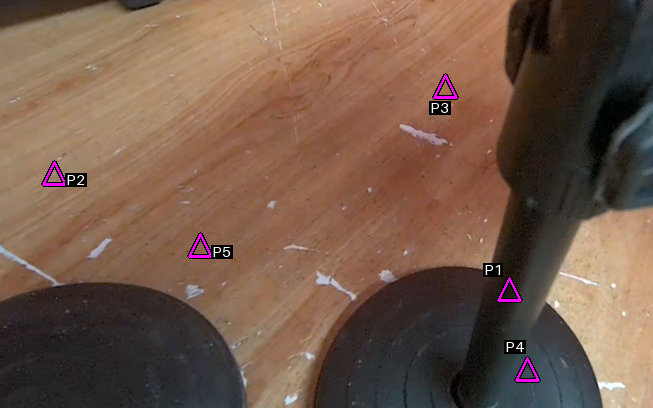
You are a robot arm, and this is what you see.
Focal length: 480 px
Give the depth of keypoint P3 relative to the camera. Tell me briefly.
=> The distance from the camera to keypoint P3 is 30.4cm.
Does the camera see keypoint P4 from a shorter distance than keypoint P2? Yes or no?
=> yes
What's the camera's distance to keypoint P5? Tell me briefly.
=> Looking through the camera, keypoint P5 is about 23.9cm away.
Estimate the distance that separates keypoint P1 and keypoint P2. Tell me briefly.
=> The Euclidean distance from keypoint P1 to keypoint P2 measures 22.5cm.
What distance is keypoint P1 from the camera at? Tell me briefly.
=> The range from the camera to keypoint P1 is 10.8cm.
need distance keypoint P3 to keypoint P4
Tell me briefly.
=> A straight line from keypoint P3 to keypoint P4 would be 18.5cm long.
